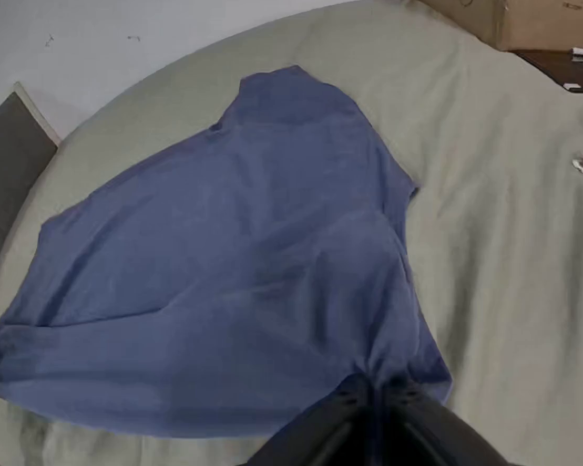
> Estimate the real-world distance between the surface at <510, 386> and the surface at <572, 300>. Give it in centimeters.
7.9
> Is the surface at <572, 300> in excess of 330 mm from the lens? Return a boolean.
false
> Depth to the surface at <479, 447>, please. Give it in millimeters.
48
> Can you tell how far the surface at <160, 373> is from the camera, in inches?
8.3
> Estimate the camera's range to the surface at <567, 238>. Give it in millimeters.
160
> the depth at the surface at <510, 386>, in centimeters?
12.7
